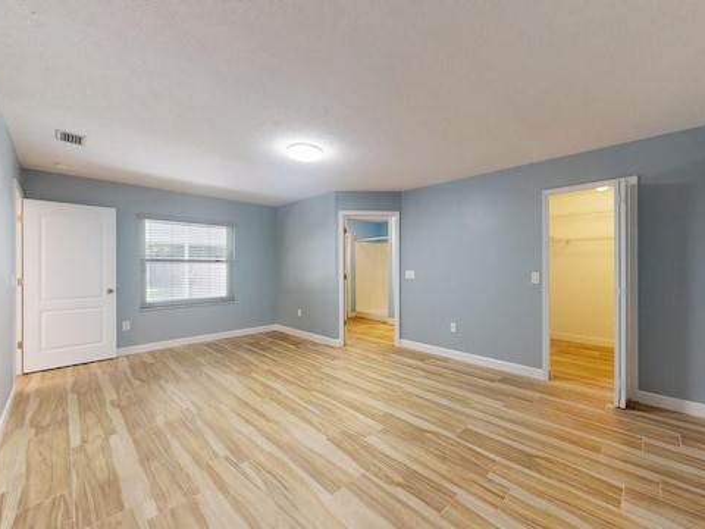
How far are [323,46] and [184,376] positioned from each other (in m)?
3.58

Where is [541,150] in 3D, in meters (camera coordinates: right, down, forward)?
(1.87, -1.12, 2.98)

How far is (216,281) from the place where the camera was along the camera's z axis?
5.66m

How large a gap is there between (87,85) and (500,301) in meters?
4.03

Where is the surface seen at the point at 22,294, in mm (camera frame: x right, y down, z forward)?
(-3713, 342, 3999)

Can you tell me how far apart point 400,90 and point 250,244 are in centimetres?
453

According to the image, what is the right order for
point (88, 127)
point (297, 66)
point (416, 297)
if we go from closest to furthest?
point (297, 66), point (88, 127), point (416, 297)

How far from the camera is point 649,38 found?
1474 mm

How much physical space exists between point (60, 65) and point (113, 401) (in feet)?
8.85

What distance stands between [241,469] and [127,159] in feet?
11.1

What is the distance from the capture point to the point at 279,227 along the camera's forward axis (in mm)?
6171

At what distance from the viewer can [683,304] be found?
2418mm

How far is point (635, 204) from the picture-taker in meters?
2.61

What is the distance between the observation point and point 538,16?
1.39 metres

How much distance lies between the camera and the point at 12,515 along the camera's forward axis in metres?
1.76

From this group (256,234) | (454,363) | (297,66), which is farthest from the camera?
(256,234)

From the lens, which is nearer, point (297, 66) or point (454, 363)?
point (297, 66)

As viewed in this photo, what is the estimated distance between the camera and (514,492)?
1662 millimetres

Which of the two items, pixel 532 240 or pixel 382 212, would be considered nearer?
pixel 532 240

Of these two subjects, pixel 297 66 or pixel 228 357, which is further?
pixel 228 357

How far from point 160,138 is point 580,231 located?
561cm

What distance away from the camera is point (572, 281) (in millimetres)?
4806

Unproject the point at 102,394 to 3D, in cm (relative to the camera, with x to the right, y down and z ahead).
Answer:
(-239, 126, 333)
